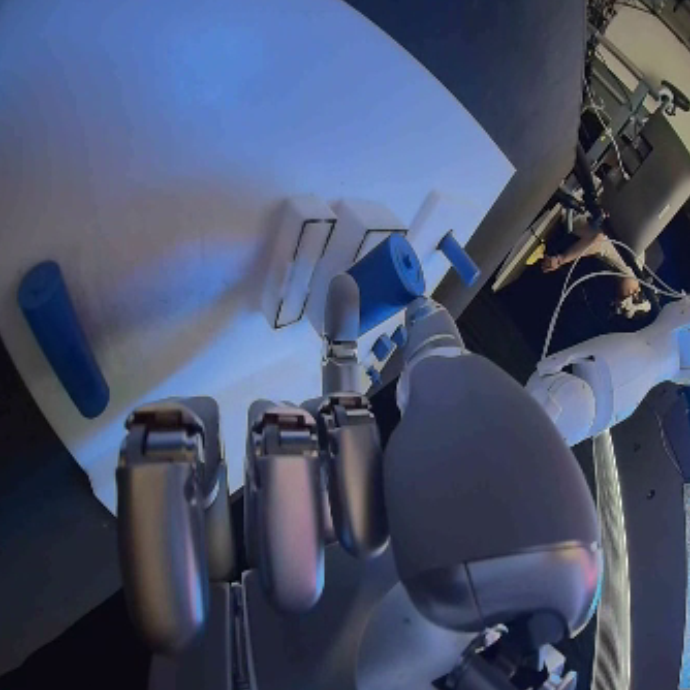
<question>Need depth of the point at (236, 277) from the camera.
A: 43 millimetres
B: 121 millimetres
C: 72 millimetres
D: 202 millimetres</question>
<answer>B: 121 millimetres</answer>
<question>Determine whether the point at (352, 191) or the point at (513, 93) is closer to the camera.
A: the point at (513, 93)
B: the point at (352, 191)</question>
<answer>B: the point at (352, 191)</answer>
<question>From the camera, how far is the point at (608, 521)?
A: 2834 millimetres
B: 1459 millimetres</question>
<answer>B: 1459 millimetres</answer>
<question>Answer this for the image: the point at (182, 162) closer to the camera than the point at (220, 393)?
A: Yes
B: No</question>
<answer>A: Yes</answer>
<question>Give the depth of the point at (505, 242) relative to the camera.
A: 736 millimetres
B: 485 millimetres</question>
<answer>B: 485 millimetres</answer>
